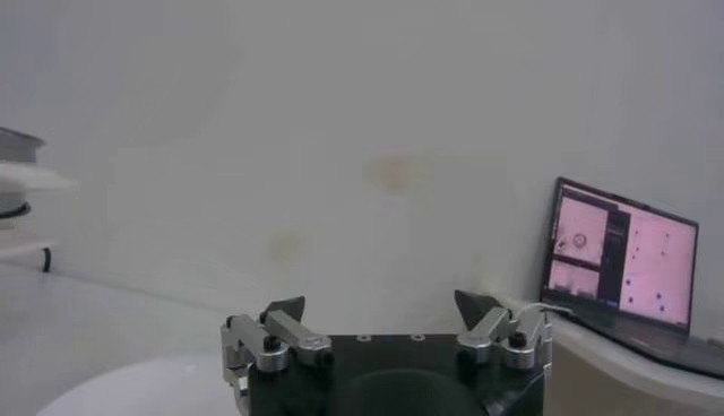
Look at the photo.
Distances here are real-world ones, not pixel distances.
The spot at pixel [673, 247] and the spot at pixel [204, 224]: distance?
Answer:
About 94.9 cm.
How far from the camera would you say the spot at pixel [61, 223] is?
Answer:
About 61.2 cm.
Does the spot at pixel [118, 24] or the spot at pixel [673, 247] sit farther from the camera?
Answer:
The spot at pixel [673, 247].
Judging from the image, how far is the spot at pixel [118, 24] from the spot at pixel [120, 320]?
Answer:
About 48.7 cm.
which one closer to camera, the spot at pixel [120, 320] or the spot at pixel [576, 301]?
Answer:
The spot at pixel [120, 320].
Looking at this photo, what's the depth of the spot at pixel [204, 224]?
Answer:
About 64.5 cm.
